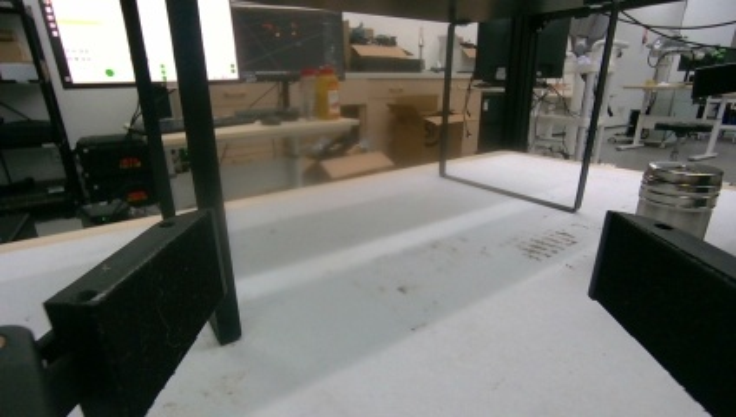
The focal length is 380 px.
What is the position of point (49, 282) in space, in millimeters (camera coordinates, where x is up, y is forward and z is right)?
(-53, 272, -232)

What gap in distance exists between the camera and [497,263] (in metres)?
0.295

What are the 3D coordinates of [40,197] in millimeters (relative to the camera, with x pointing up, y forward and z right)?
(72, 2277, -1996)

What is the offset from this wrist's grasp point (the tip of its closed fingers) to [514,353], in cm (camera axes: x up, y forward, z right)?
(-6.9, 8.6, 6.8)

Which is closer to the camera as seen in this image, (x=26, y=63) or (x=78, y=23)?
(x=78, y=23)

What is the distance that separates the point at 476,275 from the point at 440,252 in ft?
0.141

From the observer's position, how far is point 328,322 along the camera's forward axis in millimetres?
227

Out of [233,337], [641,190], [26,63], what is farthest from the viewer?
[26,63]

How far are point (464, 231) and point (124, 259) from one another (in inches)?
12.59

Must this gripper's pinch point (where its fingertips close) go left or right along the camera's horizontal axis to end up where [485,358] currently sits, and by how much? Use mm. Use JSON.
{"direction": "right", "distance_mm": 51}

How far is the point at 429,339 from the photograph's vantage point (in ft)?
0.689

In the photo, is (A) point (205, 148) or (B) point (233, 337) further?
(B) point (233, 337)

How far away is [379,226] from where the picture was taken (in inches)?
14.58

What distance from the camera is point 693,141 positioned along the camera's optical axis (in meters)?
3.024

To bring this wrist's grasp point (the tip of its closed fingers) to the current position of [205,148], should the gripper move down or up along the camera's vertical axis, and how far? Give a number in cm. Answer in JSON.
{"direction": "up", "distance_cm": 3.5}

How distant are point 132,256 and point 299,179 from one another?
17.39 inches

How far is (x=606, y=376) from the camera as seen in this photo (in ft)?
0.600

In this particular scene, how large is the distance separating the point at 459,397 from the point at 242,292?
15.7cm

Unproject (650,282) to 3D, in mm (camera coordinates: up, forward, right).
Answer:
(-14, 69, 52)

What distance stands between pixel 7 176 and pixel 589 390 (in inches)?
133.62

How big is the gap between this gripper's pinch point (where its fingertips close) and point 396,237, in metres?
0.233

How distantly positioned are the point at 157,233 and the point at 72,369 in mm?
28

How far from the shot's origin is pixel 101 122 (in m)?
2.539

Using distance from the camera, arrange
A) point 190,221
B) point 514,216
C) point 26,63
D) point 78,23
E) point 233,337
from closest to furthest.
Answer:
point 190,221 → point 233,337 → point 514,216 → point 78,23 → point 26,63

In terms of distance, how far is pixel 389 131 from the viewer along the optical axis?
0.599 m

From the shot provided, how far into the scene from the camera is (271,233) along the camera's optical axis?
0.358m

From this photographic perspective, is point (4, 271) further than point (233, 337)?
Yes
